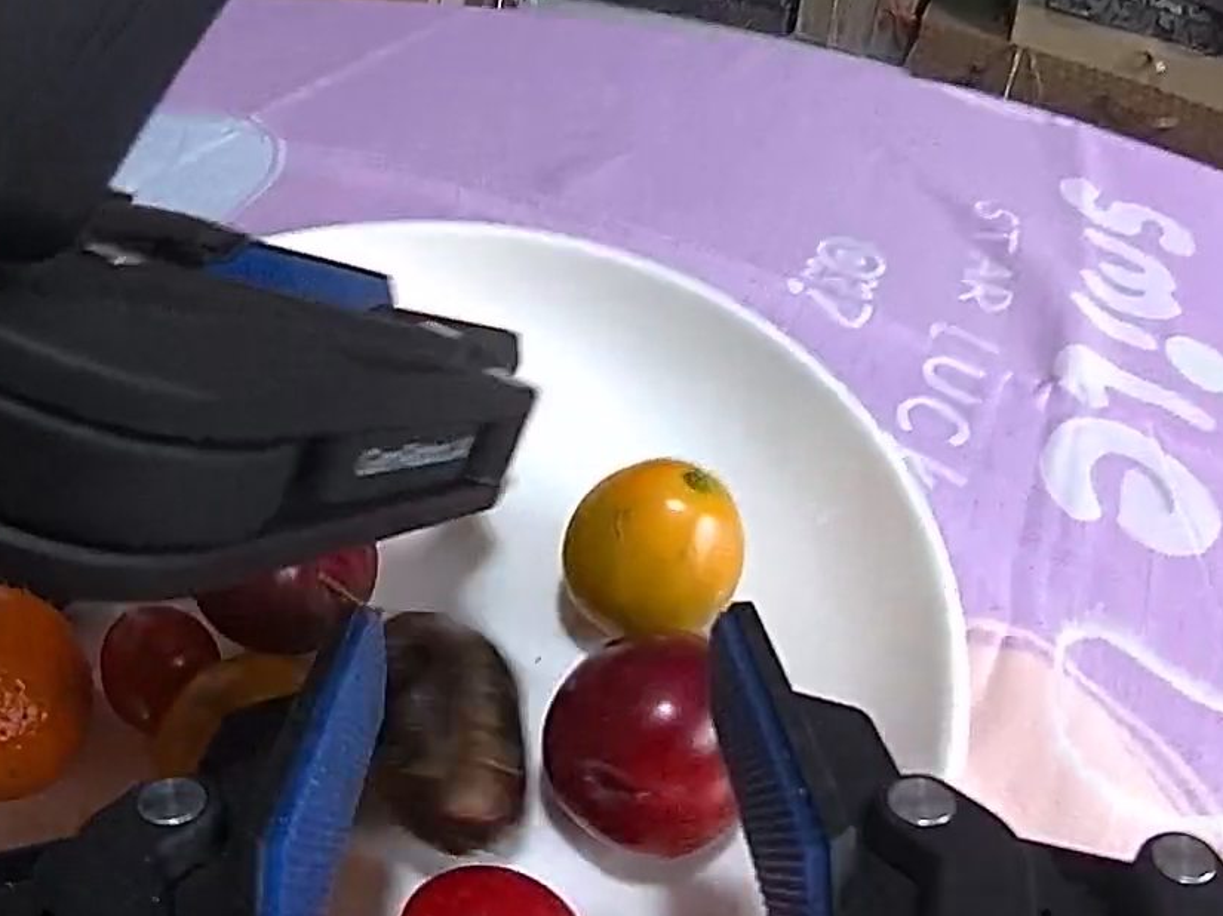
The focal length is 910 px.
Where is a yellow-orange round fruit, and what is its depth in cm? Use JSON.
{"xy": [655, 534], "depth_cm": 17.3}
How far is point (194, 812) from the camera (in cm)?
7.2
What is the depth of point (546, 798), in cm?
16.5
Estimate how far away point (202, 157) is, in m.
0.401
